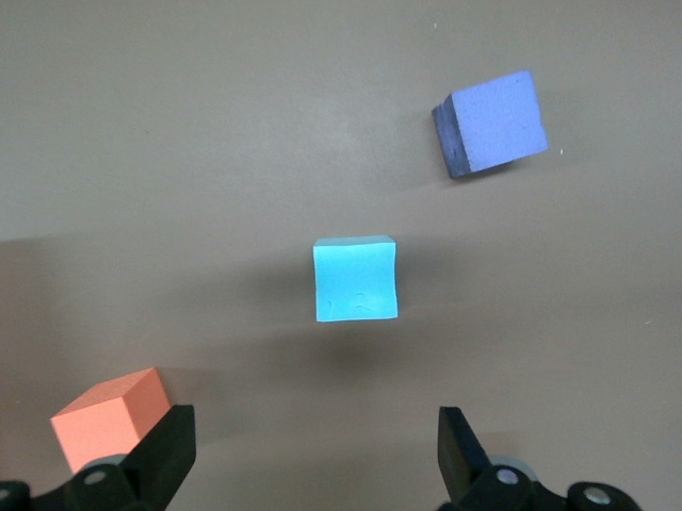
The distance from the camera to the spot at <468, 482> comes out to 11 centimeters.
The distance from the camera to the spot at <562, 306> comes out to 38 centimeters.
The depth at the spot at <492, 334> is 38 centimeters.
Of the spot at <39, 210> and the spot at <124, 487>, the more remote from the camera is the spot at <39, 210>.
The spot at <226, 269> appears at a camera distance of 37 centimeters.
For the orange foam cube @ <112, 416> versus the spot at <338, 360>, the deeper object is the spot at <338, 360>.
The distance separating the spot at <468, 482> and the orange foam cube @ <112, 416> is roughly 31 centimeters.
